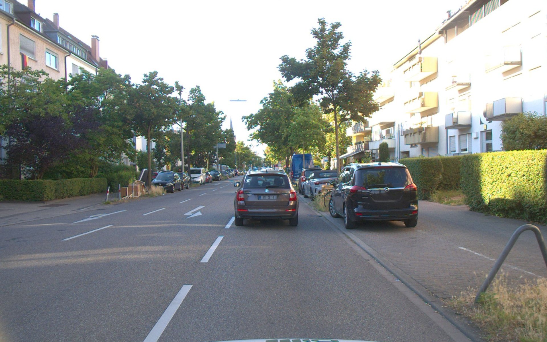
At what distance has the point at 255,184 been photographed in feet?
38.8

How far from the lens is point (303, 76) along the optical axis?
18301 mm

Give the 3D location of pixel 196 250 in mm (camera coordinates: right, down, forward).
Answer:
(-1538, 1467, 8641)

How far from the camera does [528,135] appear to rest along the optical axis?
67.5 feet

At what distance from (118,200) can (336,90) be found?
14143 mm

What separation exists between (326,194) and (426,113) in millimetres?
27222

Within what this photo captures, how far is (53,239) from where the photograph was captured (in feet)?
34.3

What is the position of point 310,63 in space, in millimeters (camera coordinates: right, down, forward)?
(1263, -3888, 17908)

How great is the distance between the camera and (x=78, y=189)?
27288 mm

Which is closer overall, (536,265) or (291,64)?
(536,265)

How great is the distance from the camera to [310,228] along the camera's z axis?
11942 millimetres

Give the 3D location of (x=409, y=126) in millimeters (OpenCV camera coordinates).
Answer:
(13112, -3925, 45972)

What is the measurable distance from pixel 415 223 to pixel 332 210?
11.9 ft

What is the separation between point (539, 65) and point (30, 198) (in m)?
27.1

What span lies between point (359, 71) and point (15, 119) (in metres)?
16.7

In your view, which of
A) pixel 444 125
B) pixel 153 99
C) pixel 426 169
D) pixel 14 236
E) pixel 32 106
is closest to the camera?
pixel 14 236

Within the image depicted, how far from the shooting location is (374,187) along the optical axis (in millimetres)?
11196

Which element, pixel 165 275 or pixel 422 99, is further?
pixel 422 99

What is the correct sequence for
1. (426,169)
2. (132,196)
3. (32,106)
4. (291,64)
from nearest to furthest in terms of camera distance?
1. (291,64)
2. (426,169)
3. (32,106)
4. (132,196)

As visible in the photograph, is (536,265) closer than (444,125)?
Yes

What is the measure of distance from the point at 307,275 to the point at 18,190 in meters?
21.5

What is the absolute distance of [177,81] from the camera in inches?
1289

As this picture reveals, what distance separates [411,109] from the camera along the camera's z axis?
40.8m
